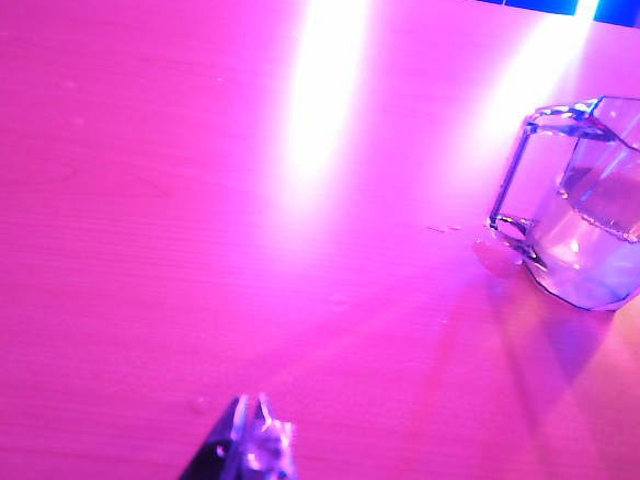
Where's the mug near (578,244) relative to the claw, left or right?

right

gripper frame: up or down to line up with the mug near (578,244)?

down

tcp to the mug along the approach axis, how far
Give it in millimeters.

167 mm

